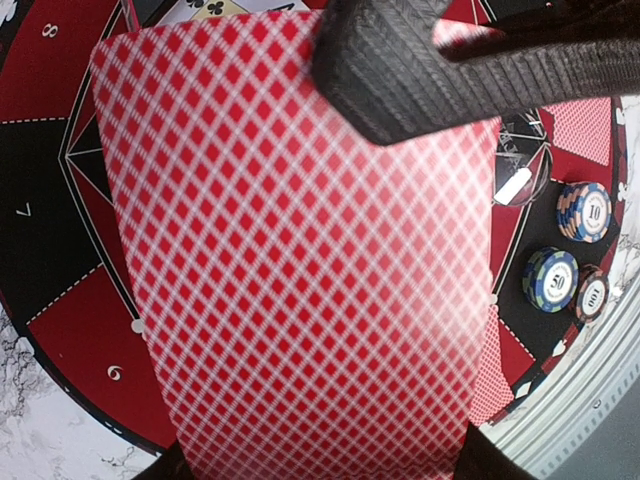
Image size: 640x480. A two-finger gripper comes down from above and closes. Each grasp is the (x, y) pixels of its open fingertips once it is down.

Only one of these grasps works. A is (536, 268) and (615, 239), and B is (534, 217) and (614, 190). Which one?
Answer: B

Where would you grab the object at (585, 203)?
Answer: [[573, 249], [583, 171]]

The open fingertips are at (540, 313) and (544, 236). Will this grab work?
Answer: Yes

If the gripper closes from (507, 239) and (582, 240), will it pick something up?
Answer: No

